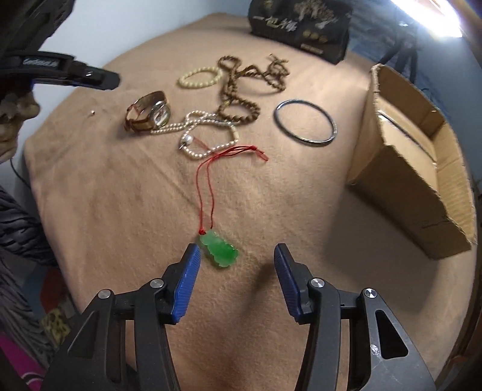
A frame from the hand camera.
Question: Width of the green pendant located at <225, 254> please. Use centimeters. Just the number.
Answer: 1.4

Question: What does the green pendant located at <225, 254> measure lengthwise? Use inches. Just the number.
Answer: 1.2

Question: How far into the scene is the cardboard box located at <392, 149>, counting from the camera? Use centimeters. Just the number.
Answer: 8.3

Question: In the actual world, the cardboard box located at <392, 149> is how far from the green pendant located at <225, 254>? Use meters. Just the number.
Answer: 0.135

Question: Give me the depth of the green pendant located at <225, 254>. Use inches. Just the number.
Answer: 5.0

